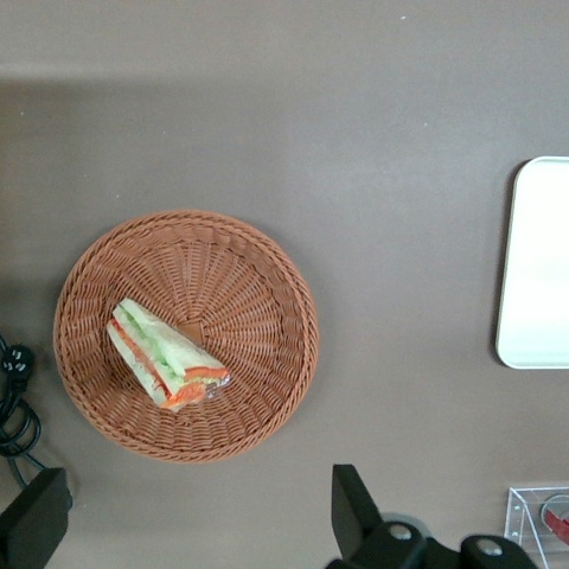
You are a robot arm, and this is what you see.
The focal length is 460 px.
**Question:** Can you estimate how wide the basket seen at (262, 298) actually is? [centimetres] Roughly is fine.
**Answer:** approx. 30 cm

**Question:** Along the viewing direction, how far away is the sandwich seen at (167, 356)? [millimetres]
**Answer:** approx. 470 mm

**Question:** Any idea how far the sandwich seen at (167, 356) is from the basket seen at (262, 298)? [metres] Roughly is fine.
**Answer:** approx. 0.14 m

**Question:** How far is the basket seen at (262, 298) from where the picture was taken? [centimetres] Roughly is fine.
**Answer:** approx. 56 cm

